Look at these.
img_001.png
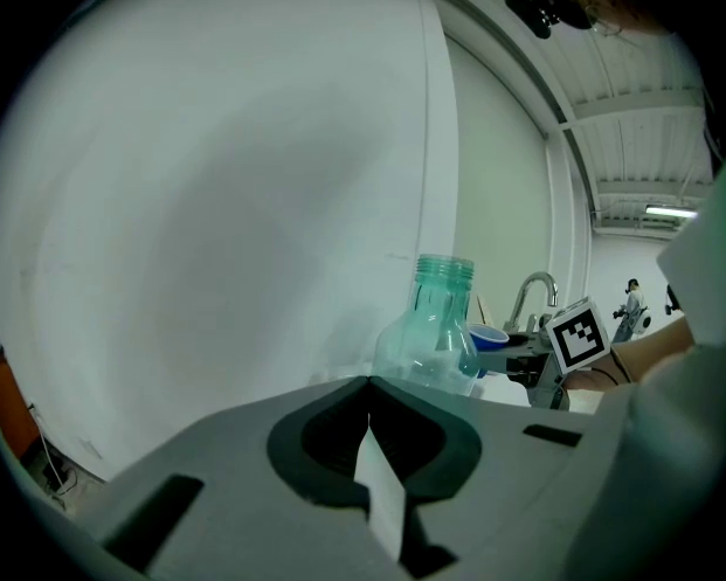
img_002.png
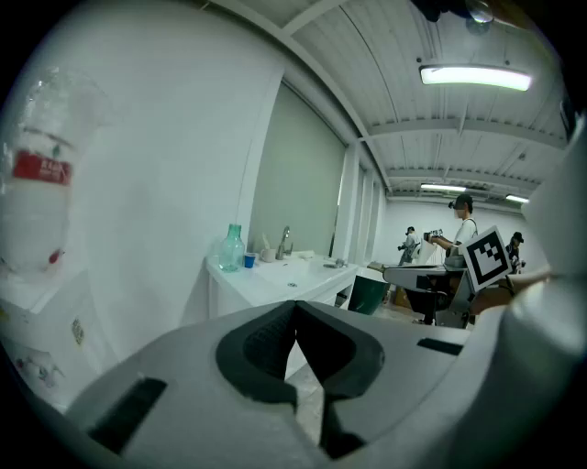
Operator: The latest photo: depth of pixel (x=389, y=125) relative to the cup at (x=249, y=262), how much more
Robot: Something like 83.2 cm.
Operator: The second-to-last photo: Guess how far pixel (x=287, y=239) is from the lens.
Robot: The camera is 23.1 cm from pixel (x=287, y=239).
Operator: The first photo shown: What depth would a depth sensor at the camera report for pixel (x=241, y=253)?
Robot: 21.1 cm or so.
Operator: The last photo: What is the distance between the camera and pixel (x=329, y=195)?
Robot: 180.8 cm from the camera.
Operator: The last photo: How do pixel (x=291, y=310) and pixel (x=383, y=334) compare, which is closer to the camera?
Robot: Pretty sure it's pixel (x=383, y=334).
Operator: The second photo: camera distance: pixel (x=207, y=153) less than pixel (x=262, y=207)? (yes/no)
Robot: Yes.
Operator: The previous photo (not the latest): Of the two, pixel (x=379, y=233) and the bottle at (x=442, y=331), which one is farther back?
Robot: pixel (x=379, y=233)
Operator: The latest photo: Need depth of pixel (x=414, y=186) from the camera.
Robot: It's about 336.6 cm away.
